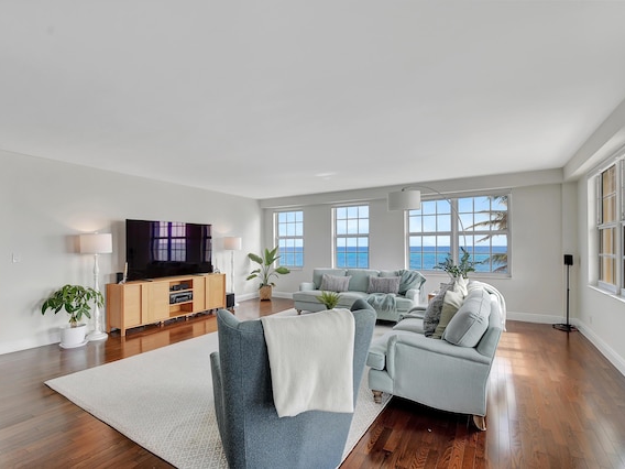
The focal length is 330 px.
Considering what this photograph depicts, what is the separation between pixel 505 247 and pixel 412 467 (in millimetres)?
4737

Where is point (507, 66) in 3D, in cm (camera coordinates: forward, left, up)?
(210, -125, 107)

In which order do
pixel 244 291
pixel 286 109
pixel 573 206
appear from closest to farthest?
pixel 286 109, pixel 573 206, pixel 244 291

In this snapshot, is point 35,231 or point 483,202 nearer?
point 35,231

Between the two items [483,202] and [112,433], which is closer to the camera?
[112,433]

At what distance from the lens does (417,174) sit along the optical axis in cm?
537

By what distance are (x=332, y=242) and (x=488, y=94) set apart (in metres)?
5.12

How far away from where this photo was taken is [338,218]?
7416 mm

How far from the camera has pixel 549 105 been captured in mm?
2702

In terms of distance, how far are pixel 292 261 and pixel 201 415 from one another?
5634 mm

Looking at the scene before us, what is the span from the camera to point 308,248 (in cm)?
767

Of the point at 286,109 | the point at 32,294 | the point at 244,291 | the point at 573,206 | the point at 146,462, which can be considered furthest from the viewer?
the point at 244,291

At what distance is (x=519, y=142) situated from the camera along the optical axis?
370 cm

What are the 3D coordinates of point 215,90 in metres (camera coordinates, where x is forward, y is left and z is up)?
(2.42, 0.71, 1.05)

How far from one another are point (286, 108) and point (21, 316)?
416 centimetres

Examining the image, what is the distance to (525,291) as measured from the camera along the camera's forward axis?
5375 millimetres

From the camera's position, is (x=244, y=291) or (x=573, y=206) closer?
(x=573, y=206)

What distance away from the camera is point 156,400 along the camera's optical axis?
2.69 meters

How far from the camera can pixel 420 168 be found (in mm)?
4971

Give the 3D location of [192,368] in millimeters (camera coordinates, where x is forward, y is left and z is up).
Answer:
(3393, 1239, -1374)

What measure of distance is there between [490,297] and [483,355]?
686 millimetres

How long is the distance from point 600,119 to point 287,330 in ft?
11.6

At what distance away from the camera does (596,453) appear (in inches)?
79.3
